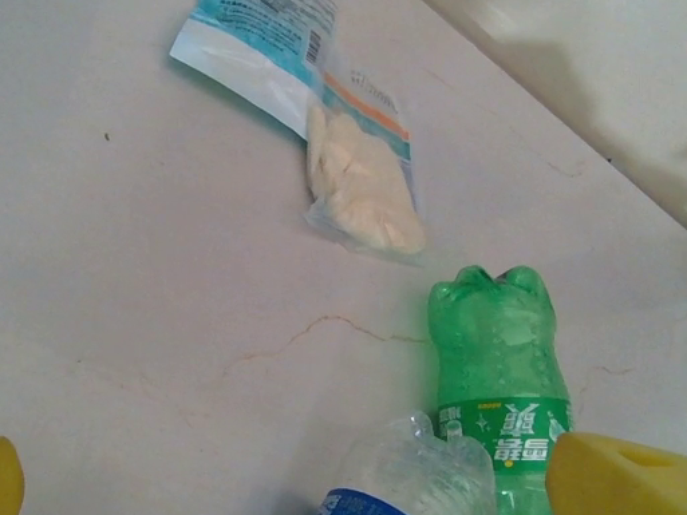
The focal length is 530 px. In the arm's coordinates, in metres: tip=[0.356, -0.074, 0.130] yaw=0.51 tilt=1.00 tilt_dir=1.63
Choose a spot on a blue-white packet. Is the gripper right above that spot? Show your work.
Blue-white packet: pixel (273, 27)
Going straight down, the gripper lands at: (98, 480)
Error right in the picture ≈ 0.057 m
Error up in the picture ≈ 0.223 m
Picture right, in the arm's axes = (cos(yaw), sin(yaw)) = (cos(0.51), sin(0.51)) = (0.873, 0.488)
Picture up, in the arm's axes = (-sin(yaw), cos(yaw)) = (-0.488, 0.873)
Move = error right · picture right + error up · picture up = 0.057 · (0.873, 0.488) + 0.223 · (-0.488, 0.873) = (-0.059, 0.222) m
Target = tip + move = (0.356, -0.074) + (-0.059, 0.222) = (0.297, 0.148) m
Distance to move = √((-0.059)² + 0.222²) = 0.230 m
Lined up (within 0.02 m)? 0.230 ≥ 0.02, so no
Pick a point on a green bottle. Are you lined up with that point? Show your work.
Green bottle: pixel (501, 389)
Going straight down, the gripper lands at: (98, 480)
Error right in the picture ≈ 0.161 m
Error up in the picture ≈ 0.037 m
Picture right, in the arm's axes = (cos(yaw), sin(yaw)) = (cos(0.51), sin(0.51)) = (0.873, 0.488)
Picture up, in the arm's axes = (-sin(yaw), cos(yaw)) = (-0.488, 0.873)
Move = error right · picture right + error up · picture up = 0.161 · (0.873, 0.488) + 0.037 · (-0.488, 0.873) = (0.122, 0.111) m
Target = tip + move = (0.356, -0.074) + (0.122, 0.111) = (0.478, 0.037) m
Distance to move = √(0.122² + 0.111²) = 0.165 m
Lined up (within 0.02 m)? 0.165 ≥ 0.02, so no
